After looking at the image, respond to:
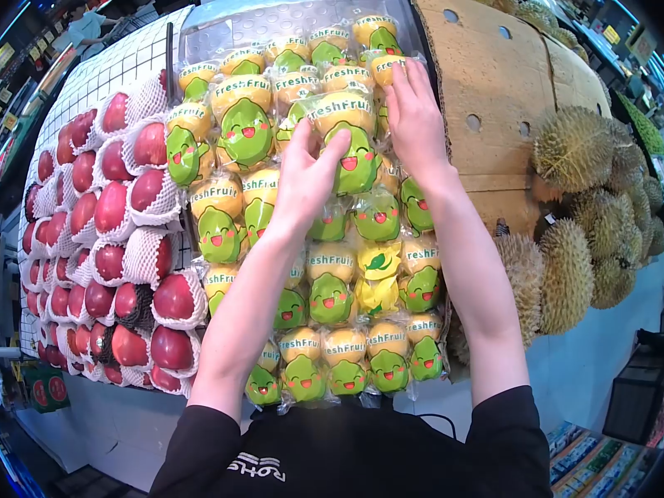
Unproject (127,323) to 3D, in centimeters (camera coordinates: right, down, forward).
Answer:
(-35.4, 12.9, 32.4)

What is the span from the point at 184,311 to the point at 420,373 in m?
0.396

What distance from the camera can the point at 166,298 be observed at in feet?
1.112

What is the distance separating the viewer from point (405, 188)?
1.094 feet

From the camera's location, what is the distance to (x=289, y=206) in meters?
0.245

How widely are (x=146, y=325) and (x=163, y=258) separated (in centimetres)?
12.4

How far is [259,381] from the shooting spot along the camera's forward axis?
36.3 cm

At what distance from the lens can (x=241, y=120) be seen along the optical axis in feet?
0.932

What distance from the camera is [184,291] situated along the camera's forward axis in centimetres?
34.9

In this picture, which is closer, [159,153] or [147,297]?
[159,153]

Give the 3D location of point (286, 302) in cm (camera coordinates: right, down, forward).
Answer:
(-6.5, 7.8, 36.0)

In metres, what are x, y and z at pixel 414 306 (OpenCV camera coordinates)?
(0.129, 0.090, 0.378)

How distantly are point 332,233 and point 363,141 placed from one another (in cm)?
14.8

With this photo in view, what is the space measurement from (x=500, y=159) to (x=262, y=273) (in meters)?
0.514

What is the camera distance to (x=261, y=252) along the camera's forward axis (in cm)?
24.9

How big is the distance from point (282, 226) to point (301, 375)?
244 mm

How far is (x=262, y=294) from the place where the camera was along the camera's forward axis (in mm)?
260

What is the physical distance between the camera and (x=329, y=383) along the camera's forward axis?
38.3 centimetres

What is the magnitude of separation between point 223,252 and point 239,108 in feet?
0.643

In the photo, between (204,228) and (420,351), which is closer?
(204,228)
